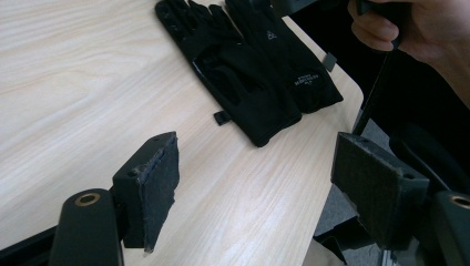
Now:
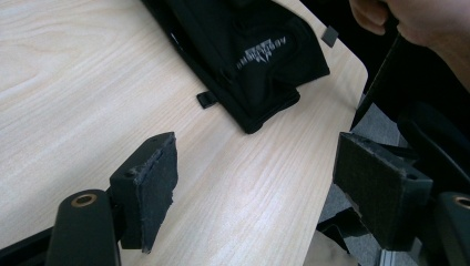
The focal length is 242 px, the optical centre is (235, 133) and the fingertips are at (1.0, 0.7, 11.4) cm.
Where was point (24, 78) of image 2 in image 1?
[79, 97]
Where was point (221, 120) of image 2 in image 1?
[233, 135]
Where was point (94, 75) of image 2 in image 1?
[131, 96]
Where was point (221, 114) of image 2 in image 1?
[234, 130]
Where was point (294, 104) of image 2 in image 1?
[296, 123]
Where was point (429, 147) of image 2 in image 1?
[417, 164]
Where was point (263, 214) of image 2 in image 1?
[268, 217]
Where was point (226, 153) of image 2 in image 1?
[238, 164]
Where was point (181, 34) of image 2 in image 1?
[200, 62]
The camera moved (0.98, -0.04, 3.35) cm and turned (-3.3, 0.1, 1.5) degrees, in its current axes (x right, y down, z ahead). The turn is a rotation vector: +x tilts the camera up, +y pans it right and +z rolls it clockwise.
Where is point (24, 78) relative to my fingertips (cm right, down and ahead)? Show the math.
Match in image 1: (79, 97)
Lens distortion: small
Without the rotation = (79, 97) rotated by (3.3, -0.1, -1.5) degrees = (76, 87)
Disparity in x = 76 − 24 = 52 px
Pixels from centre = 76 − 235 = -159 px
Depth = (focal length × move right − pixels from centre × move ahead) ÷ disparity = (242 × 0.98 − (-159) × 3.35) ÷ 52 = (237.16 − (-532.65)) ÷ 52 = 769.81 ÷ 52 = 14.8 cm
Right of the camera = (x − centre x) × depth ÷ focal length = (24 − 235) × 14.8 ÷ 242 = -12.9 cm
Down from the camera = (y − centre y) × depth ÷ focal length = (78 − 133) × 14.8 ÷ 242 = -3.4 cm
Offset = (right, down, depth) − fingertips = (-12.9, -3.4, 14.8) − (1.0, 0.7, 11.4) = (-13.9, -4.1, 3.4) cm
Would the fingertips close on that exact spot? no
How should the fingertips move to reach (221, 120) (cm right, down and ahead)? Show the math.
Match in image 1: (233, 135)
Lens distortion: small, but the parallax is too slight for a reliable depth
Estimated depth ≈ 20.6 cm
Right of the camera = (x − centre x) × depth ÷ focal length = (221 − 235) × 20.6 ÷ 242 = -1.2 cm
Down from the camera = (y − centre y) × depth ÷ focal length = (120 − 133) × 20.6 ÷ 242 = -1.1 cm
Offset = (right, down, depth) − fingertips = (-1.2, -1.1, 20.6) − (1.0, 0.7, 11.4) = (-2.2, -1.8, 9.2) cm
Would the fingertips close on that exact spot? no
